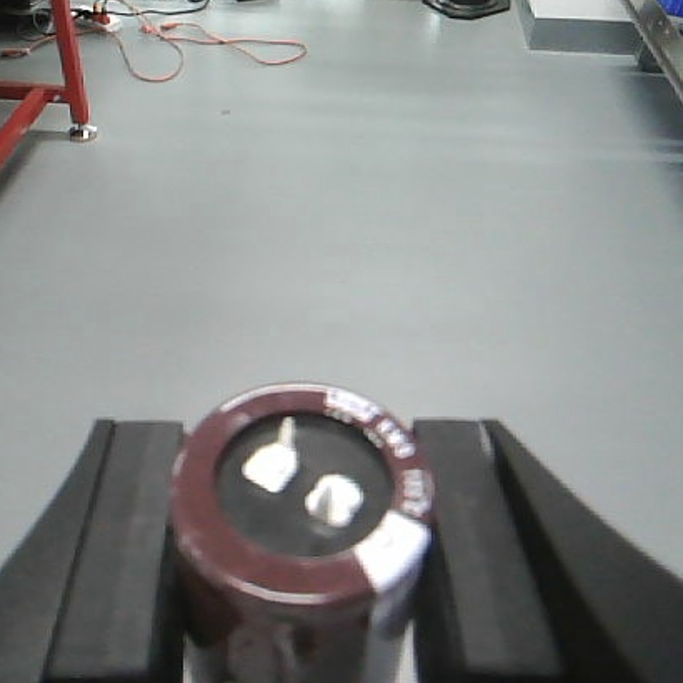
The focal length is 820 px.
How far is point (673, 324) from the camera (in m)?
1.715
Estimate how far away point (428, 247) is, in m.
1.897
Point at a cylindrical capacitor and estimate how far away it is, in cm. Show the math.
Pixel: (302, 498)
Endpoints: (175, 533), (428, 533)
Span in pixels = 428 − 175 = 253 px
Real span ≈ 2.9 cm
Distance = focal length × real span ÷ span in pixels = 820 × 2.9 ÷ 253 = 9.4 cm
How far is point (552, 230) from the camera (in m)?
1.953
